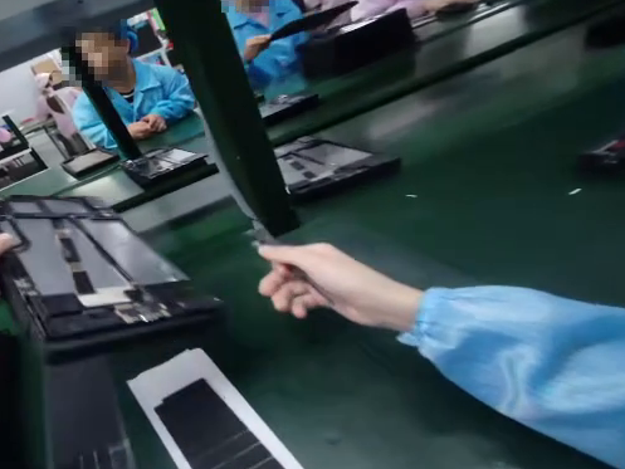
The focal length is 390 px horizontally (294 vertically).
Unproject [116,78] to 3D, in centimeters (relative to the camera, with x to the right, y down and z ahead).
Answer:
(-59.2, -69.7, 117.4)

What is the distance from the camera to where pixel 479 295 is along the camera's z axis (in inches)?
12.23

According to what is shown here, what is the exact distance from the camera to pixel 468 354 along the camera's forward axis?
0.935ft

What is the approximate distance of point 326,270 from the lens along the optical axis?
33.1 centimetres

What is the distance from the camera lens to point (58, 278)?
243mm

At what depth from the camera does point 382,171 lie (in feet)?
2.097

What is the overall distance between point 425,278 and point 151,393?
295 millimetres

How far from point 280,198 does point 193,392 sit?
29.3 cm

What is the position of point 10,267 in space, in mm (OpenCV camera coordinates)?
(-205, 34, 230)

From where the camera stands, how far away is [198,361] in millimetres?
360

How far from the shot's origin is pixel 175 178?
0.809 meters

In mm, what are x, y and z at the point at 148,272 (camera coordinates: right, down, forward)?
(-126, 43, 310)

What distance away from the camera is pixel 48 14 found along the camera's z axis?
2.126 feet

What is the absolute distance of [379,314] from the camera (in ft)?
1.083
